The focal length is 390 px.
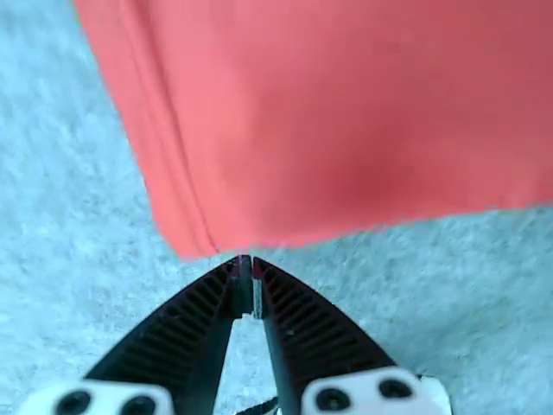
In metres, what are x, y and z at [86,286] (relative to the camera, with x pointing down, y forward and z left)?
(0.038, 0.180, 0.082)

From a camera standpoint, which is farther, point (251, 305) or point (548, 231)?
point (548, 231)

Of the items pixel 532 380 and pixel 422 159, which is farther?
pixel 532 380

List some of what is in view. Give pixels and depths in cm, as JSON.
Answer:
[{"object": "red shirt", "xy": [345, 112], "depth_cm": 14.4}]

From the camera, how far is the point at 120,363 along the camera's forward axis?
8.4cm

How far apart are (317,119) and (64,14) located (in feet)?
0.29

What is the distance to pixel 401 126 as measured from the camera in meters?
0.15

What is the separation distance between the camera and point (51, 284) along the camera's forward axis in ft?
0.58

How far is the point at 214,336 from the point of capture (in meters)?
0.10

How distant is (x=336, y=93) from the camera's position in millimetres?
141

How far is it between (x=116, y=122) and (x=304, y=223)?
8.3cm

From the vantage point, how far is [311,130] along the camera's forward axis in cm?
14.7

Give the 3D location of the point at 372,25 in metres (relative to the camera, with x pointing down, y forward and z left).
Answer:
(-0.059, 0.130, -0.035)

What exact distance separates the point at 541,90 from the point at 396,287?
10.1 cm

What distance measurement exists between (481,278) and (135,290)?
16.5 cm

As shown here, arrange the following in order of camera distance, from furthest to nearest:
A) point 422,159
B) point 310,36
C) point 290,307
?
point 422,159
point 310,36
point 290,307

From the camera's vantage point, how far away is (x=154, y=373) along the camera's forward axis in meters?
0.08

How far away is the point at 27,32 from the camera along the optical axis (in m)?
0.13
